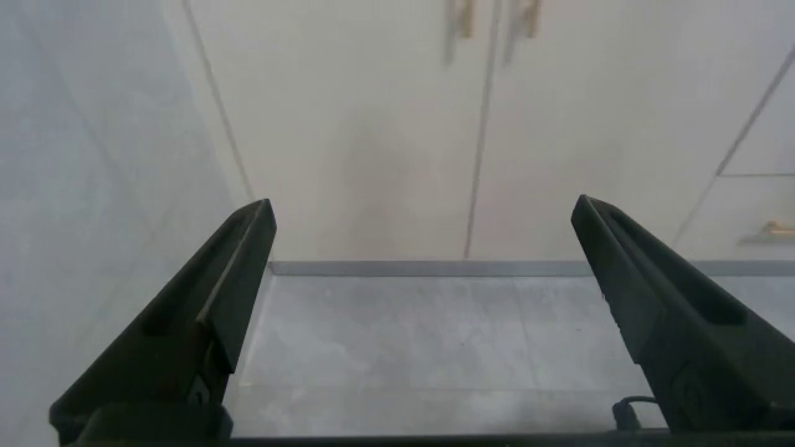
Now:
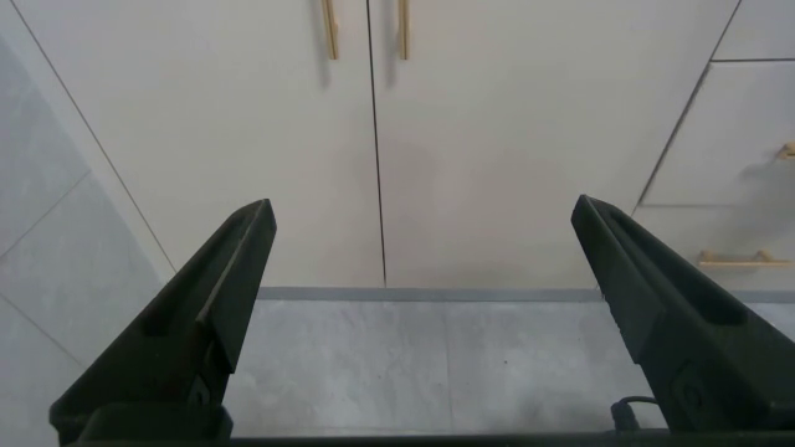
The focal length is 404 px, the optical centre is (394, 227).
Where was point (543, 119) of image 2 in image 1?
[643, 94]
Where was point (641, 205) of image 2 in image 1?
[721, 175]
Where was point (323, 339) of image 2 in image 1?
[403, 311]
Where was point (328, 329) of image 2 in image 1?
[406, 302]
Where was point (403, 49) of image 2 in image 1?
[530, 27]
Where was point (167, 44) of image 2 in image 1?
[315, 22]
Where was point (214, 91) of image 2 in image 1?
[348, 66]
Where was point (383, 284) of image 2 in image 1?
[464, 257]
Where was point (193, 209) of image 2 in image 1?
[301, 182]
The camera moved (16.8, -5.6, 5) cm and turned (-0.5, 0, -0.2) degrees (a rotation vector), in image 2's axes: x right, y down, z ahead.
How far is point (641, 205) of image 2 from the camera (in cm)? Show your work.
Same point in image 1: (721, 175)
Lens distortion: small
With the camera's turn undone = (721, 175) rotated by (0.5, 0, 0.2) degrees = (722, 173)
Parallax in x = 722 − 641 = 81 px
Pixels from centre = 722 − 394 = 328 px
Depth = (focal length × move right − pixels from centre × move ahead) / parallax = (404 × 16.8 − 328 × 5) / 81 = (6787.2 − 1640) / 81 = 5147.2 / 81 = 63.5 cm
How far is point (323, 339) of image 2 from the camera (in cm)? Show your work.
Same point in image 1: (403, 311)
Lens distortion: small
With the camera's turn undone = (403, 311) rotated by (0.5, 0, 0.2) degrees = (403, 307)
Parallax in x = 403 − 323 = 80 px
Pixels from centre = 403 − 394 = 9 px
Depth = (focal length × move right − pixels from centre × move ahead) / parallax = (404 × 16.8 − 9 × 5) / 80 = (6787.2 − 45) / 80 = 6742.2 / 80 = 84.3 cm
